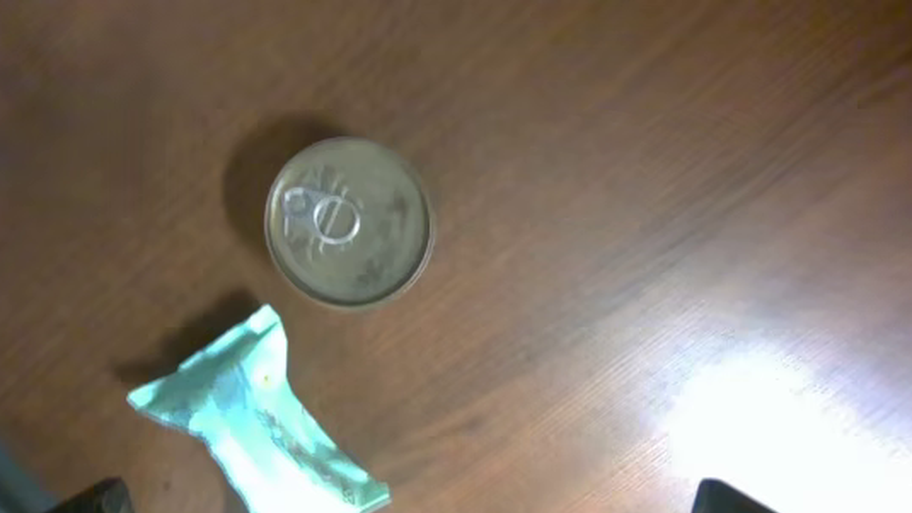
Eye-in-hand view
<question>Would the gripper still be short of the can at (350, 222) after advancing 0.09 m in the direction it points? Return a boolean.</question>
<answer>True</answer>
<question>left or right to line up w/ the can at (350, 222)?</question>
<answer>Left</answer>
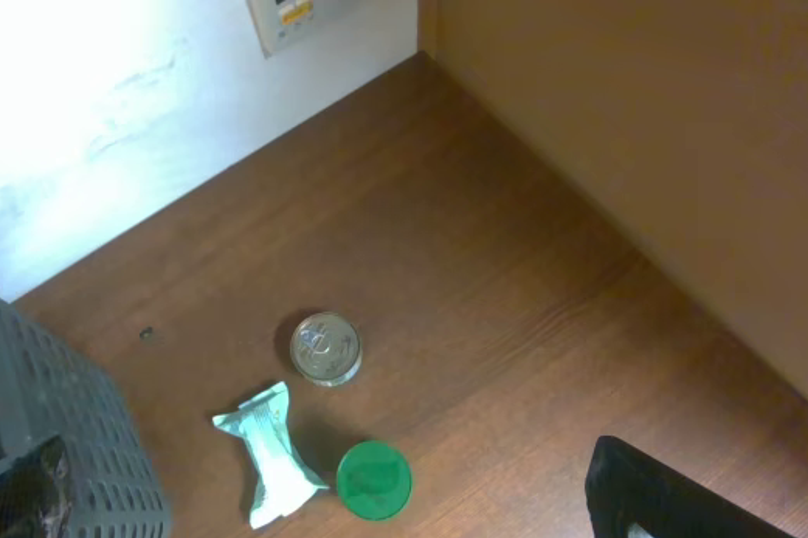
<question>Would the gripper still be short of the green-lidded jar at (374, 467) after advancing 0.56 m in the direction it points? Return a boolean.</question>
<answer>False</answer>
<question>left or right to line up w/ the can at (326, 341)?</question>
<answer>Left</answer>
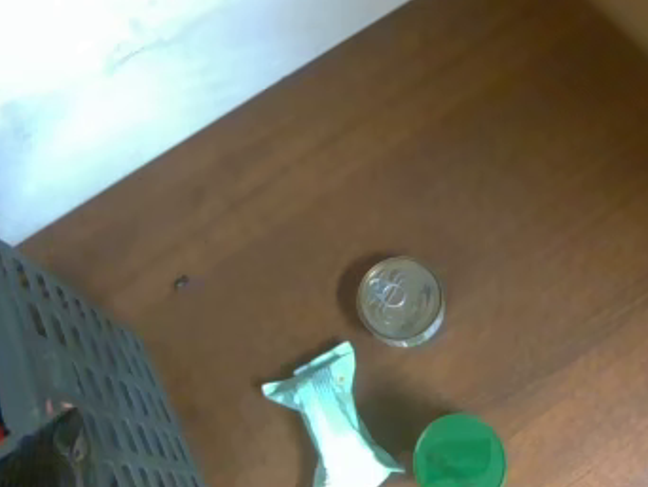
<question>Would the gripper still be short of the green-lidded jar at (461, 451) after advancing 0.1 m in the direction it points? Return a boolean.</question>
<answer>True</answer>
<question>left or right to line up w/ the green-lidded jar at (461, 451)?</question>
<answer>Right</answer>
